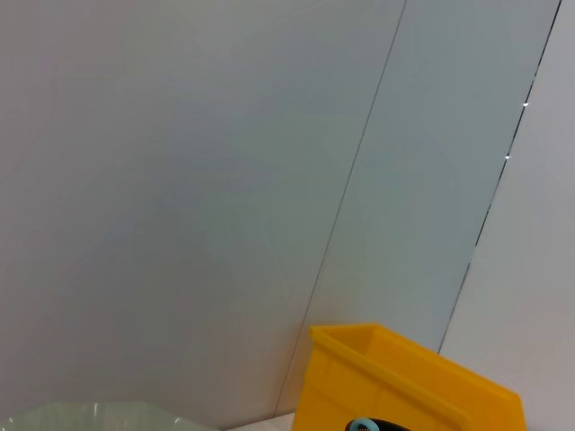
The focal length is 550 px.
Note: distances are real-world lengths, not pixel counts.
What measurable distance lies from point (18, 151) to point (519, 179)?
2.529 ft

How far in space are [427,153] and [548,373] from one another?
0.406 m

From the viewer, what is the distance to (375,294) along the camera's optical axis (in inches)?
28.46

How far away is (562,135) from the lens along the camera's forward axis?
856mm

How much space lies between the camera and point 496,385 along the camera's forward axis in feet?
1.939

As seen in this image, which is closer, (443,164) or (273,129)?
(273,129)

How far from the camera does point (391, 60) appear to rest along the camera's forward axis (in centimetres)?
59.9

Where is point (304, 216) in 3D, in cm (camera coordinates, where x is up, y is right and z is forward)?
(0.1, 2.4, 56.6)

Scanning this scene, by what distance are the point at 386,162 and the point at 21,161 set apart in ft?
1.378

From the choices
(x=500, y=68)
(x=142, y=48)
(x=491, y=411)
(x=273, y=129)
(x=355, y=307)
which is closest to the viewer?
(x=142, y=48)

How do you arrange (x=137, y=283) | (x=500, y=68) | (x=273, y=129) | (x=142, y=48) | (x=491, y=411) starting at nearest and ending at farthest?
(x=142, y=48), (x=137, y=283), (x=273, y=129), (x=491, y=411), (x=500, y=68)

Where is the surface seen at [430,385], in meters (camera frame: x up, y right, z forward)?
(-0.191, 0.170, 0.628)

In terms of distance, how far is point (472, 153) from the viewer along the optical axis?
809mm

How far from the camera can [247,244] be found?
0.517 metres

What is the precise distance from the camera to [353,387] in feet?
1.802

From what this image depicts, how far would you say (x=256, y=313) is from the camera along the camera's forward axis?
0.556m

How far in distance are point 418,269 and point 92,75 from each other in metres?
0.562

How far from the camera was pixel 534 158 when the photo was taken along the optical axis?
34.55 inches

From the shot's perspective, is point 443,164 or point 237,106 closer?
point 237,106

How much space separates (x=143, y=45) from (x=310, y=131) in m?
0.201

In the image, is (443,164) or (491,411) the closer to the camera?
(491,411)

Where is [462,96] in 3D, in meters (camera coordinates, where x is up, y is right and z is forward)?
(0.163, 0.241, 0.736)

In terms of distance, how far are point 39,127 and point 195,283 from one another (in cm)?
19.3
